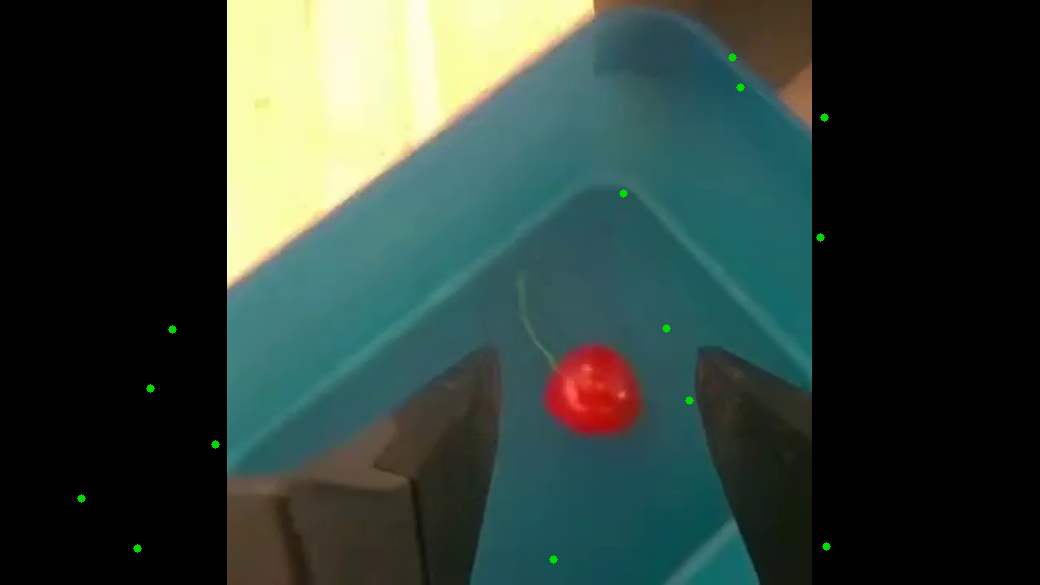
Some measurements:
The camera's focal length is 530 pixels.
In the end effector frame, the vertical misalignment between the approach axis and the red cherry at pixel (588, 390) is 2.9 centimeters down.
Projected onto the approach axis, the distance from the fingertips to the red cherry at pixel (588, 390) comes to 4.4 centimeters.
